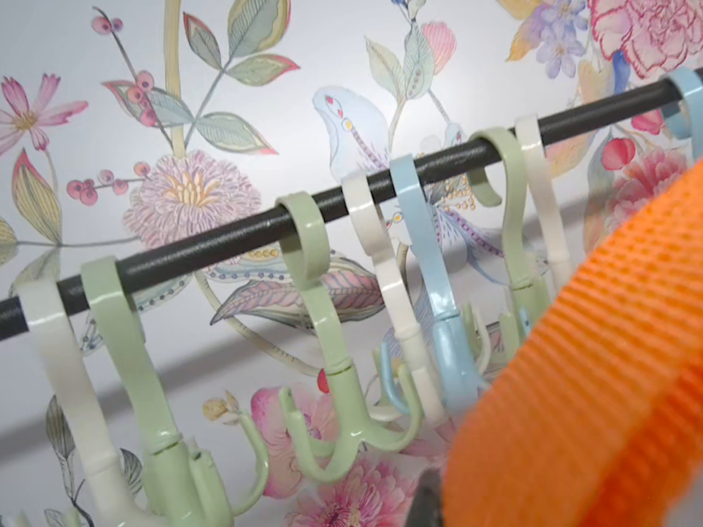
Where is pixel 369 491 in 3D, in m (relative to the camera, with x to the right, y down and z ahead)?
(0.021, 0.181, 0.442)

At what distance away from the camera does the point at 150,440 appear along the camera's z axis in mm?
245

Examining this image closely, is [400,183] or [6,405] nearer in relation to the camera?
[400,183]

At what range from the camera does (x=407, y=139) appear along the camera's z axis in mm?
447

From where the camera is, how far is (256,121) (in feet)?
1.452

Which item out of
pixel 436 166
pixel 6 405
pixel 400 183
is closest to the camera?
pixel 400 183

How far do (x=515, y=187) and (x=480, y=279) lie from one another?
21.0 centimetres

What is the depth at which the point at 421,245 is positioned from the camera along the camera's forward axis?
243 mm

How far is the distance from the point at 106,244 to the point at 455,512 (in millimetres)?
413

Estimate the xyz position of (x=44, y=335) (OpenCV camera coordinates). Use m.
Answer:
(-0.124, 0.027, 0.240)

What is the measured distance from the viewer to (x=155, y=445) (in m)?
0.244

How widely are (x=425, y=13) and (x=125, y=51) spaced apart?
257 millimetres

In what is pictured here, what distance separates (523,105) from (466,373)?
12.31 inches

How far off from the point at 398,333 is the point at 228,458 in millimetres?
252

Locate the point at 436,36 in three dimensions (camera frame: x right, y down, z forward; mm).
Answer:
(83, -202, 446)

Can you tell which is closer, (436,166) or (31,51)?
(436,166)

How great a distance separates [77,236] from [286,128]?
17.8cm

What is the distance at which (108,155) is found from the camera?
438 millimetres

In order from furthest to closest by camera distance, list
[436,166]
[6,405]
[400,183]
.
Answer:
1. [6,405]
2. [436,166]
3. [400,183]

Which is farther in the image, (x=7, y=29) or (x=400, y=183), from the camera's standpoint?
(x=7, y=29)

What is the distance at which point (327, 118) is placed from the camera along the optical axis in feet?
1.459

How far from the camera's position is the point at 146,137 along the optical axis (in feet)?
1.441

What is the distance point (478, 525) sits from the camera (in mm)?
76
